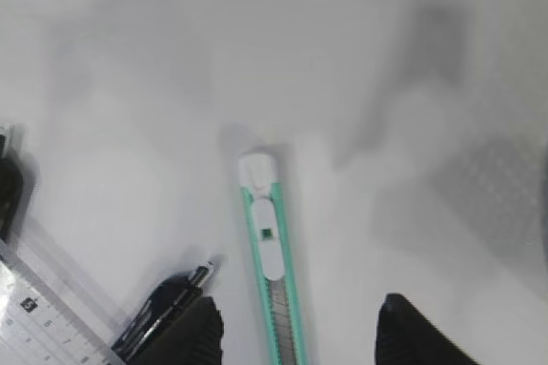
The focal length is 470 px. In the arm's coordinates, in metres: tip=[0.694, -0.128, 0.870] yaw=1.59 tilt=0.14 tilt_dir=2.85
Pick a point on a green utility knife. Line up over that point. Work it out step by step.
Green utility knife: at (262, 194)
Where the gripper would land: (286, 226)
Gap right in the image ≈ -0.010 m
Gap up in the image ≈ 0.014 m
Image right, in the arm's axes = (cos(yaw), sin(yaw)) = (cos(1.59), sin(1.59)) = (-0.019, 1.000)
Image up, in the arm's axes = (-sin(yaw), cos(yaw)) = (-1.000, -0.019)
Move = gap right × image right + gap up × image up = -0.010 × (-0.019, 1.000) + 0.014 × (-1.000, -0.019) = (-0.014, -0.010) m
Target = tip + move = (0.694, -0.128) + (-0.014, -0.010) = (0.680, -0.138) m
Distance to move = √((-0.014)² + (-0.010)²) = 0.017 m
Lined up before the move (within 0.02 m)? 0.017 < 0.02, so yes
